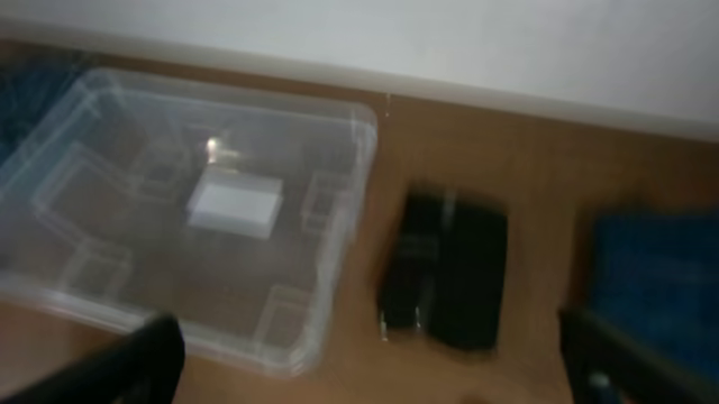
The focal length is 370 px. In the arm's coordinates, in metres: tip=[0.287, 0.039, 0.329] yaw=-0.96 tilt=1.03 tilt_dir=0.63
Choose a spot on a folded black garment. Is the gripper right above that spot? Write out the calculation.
Folded black garment: at (447, 269)
Going straight down, the gripper lands: below the picture
Gap right in the picture ≈ 0.090 m
Gap up in the picture ≈ 0.139 m
Picture right, in the arm's axes = (cos(yaw), sin(yaw)) = (cos(-0.96), sin(-0.96)) = (0.574, -0.819)
Picture up, in the arm's axes = (-sin(yaw), cos(yaw)) = (0.819, 0.574)
Move = gap right × picture right + gap up × picture up = 0.090 × (0.574, -0.819) + 0.139 × (0.819, 0.574) = (0.166, 0.006) m
Goal = tip + move = (0.287, 0.039) + (0.166, 0.006) = (0.453, 0.045) m
Length of the move = √(0.166² + 0.006²) = 0.166 m
Lined up (within 0.02 m)? 0.166 ≥ 0.02, so no
